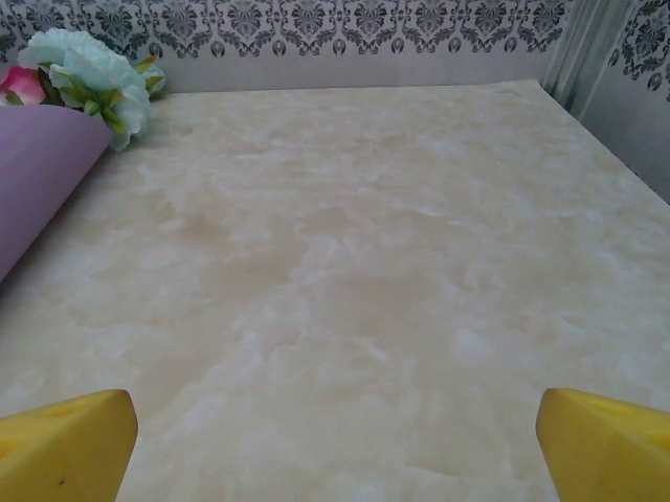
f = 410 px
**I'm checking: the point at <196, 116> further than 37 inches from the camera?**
Nope

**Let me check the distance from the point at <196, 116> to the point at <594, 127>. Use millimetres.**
That's roughly 398 millimetres.

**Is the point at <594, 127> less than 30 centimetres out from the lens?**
Nope

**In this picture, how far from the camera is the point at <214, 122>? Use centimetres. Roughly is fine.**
Estimated at 38 centimetres.

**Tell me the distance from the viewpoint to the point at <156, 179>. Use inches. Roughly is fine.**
Roughly 12 inches from the viewpoint.

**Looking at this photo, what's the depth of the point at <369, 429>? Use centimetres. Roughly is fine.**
Its depth is about 18 centimetres.

